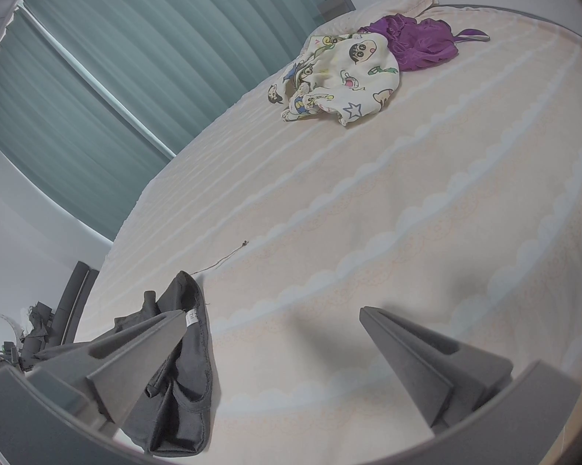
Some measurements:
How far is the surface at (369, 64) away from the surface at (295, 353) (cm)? 39.1
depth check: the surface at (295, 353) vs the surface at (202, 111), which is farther surface at (202, 111)
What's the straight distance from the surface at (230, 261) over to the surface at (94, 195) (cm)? 235.2
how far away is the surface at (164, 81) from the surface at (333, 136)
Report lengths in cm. 157.0
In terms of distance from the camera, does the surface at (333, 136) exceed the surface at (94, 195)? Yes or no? No.
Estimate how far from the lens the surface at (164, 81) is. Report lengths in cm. 97.5
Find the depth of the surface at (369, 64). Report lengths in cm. 23.2
